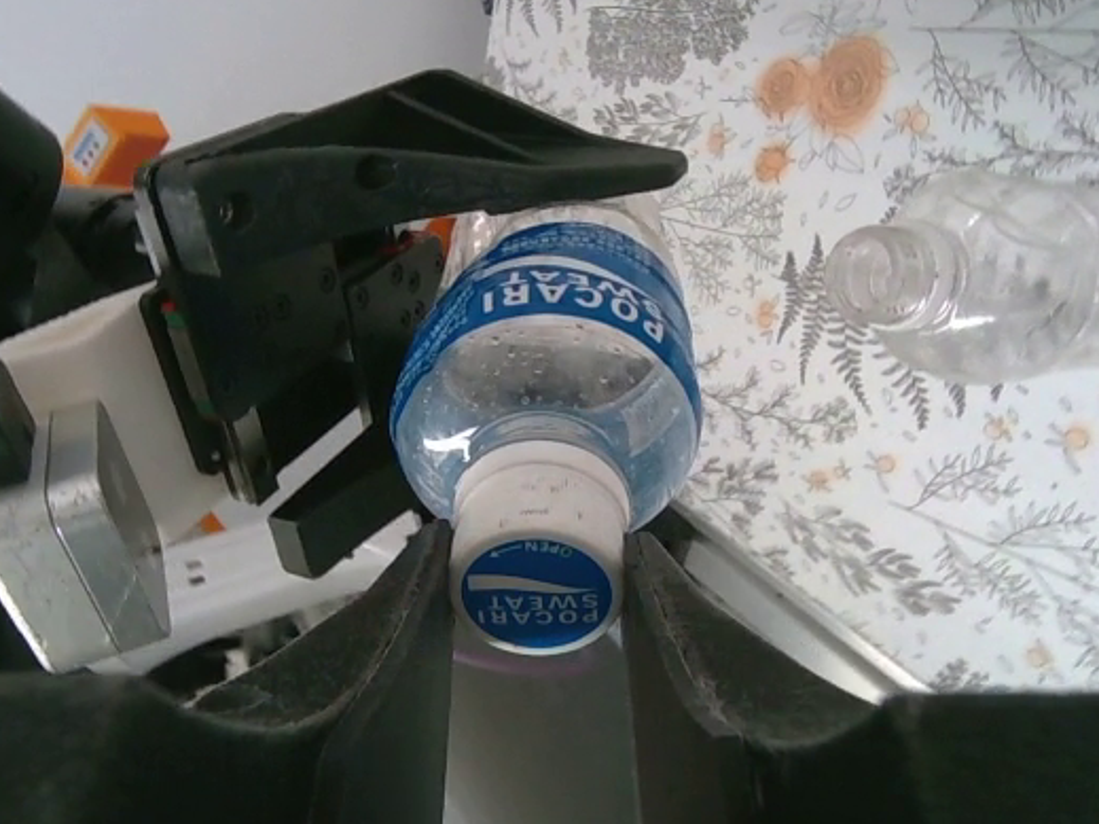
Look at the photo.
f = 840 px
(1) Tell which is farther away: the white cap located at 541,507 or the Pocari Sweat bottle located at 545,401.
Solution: That's the Pocari Sweat bottle.
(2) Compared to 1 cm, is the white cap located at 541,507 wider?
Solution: yes
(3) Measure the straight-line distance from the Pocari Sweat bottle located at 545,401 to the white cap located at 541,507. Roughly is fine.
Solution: I get 1 in.
